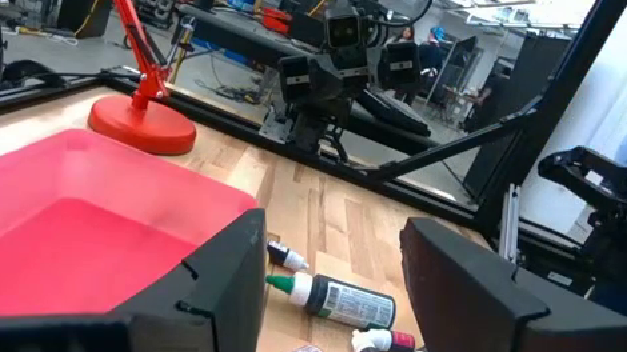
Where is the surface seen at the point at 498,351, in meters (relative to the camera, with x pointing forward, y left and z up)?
(0.070, -0.029, -0.027)

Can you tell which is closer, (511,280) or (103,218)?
(511,280)

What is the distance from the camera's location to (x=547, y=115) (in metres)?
0.650

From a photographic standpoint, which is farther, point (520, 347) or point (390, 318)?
point (390, 318)

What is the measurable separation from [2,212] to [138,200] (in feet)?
0.308

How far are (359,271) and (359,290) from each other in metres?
0.066

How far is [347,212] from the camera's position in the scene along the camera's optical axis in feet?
1.600

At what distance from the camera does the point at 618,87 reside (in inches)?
95.27

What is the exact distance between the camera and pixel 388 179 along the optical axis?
0.634 meters

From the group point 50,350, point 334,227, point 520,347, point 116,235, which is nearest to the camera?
point 50,350

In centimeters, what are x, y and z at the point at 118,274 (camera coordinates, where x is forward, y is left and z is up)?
(28.2, 12.8, -6.4)

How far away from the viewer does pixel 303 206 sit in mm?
463

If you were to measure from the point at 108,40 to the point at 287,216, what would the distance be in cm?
346.5

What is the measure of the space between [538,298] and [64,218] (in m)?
0.317

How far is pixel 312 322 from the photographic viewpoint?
12.61 inches

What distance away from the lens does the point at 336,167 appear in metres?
0.598

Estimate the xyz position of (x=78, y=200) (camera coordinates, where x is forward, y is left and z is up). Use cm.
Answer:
(32.6, 18.1, -1.9)

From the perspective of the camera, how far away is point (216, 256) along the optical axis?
0.254ft

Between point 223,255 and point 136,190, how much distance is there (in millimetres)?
304

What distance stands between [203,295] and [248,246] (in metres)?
0.020

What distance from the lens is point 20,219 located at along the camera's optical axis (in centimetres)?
28.5

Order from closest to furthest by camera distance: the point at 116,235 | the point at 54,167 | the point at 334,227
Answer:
1. the point at 116,235
2. the point at 54,167
3. the point at 334,227

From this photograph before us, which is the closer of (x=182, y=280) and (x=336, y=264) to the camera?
(x=182, y=280)
